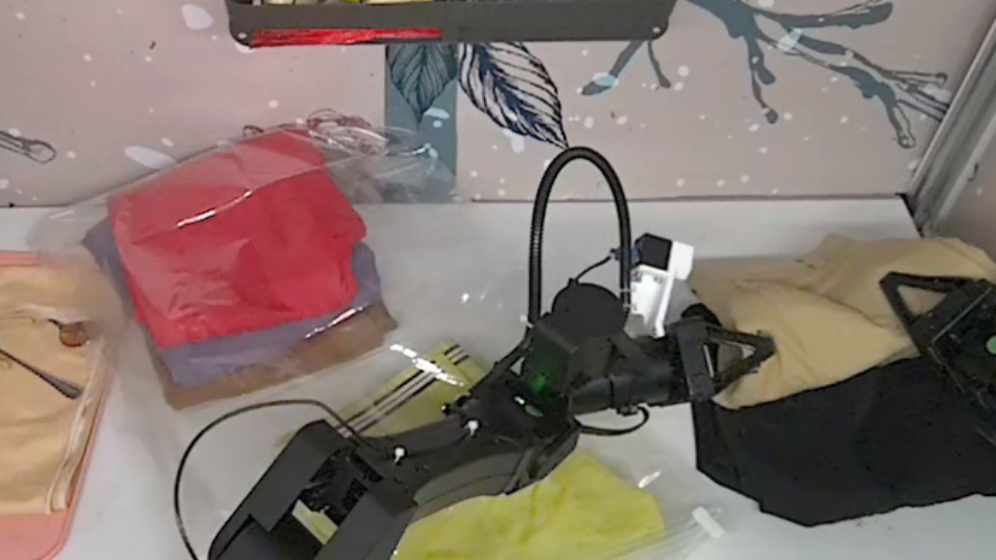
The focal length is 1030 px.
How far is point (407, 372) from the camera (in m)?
1.019
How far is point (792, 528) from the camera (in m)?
0.948
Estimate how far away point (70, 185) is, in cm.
122.8
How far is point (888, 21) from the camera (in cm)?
111.7
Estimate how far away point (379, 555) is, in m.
0.640
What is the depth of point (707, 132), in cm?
122.8
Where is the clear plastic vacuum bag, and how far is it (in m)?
(231, 262), 1.059 m
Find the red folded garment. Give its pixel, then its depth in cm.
(250, 234), 107.6 cm
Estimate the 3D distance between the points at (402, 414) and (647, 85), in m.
0.494
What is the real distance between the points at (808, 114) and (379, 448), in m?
0.784
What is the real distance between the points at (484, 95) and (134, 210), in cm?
41.5
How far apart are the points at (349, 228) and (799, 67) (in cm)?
54.3
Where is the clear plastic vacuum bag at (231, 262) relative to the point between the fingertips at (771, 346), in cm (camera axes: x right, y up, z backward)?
-49.3, 7.8, -16.1
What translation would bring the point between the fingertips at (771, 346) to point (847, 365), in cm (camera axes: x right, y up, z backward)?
6.2, -1.5, 1.1
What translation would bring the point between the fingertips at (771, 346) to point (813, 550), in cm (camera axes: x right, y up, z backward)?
5.8, -19.0, -4.9
